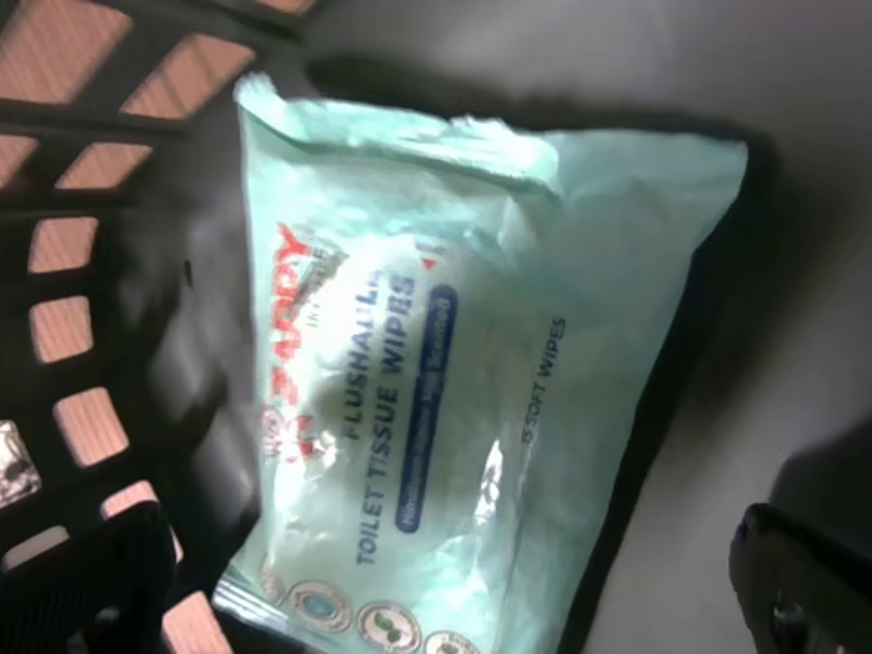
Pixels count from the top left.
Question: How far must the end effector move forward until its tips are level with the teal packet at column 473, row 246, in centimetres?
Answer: I'd say 1.6 cm.

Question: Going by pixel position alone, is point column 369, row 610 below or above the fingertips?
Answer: Point column 369, row 610 appears below the fingertips in the shot.

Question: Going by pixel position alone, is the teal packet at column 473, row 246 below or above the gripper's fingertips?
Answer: In the photo, the teal packet at column 473, row 246 is above the gripper's fingertips.

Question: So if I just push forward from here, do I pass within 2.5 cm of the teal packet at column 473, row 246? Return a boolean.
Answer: False

